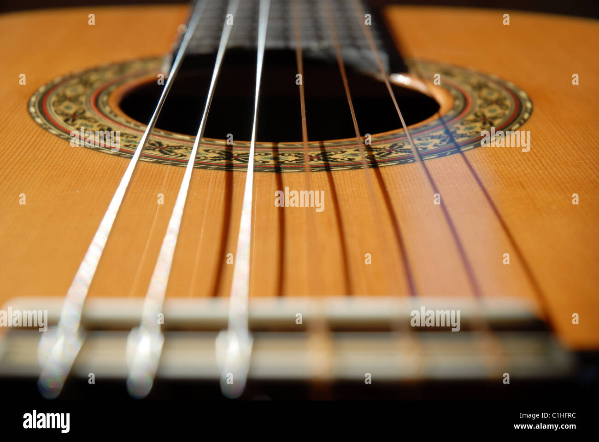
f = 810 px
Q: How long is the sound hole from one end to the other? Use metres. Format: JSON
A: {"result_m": 0.085}
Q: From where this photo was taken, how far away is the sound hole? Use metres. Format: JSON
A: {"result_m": 0.226}
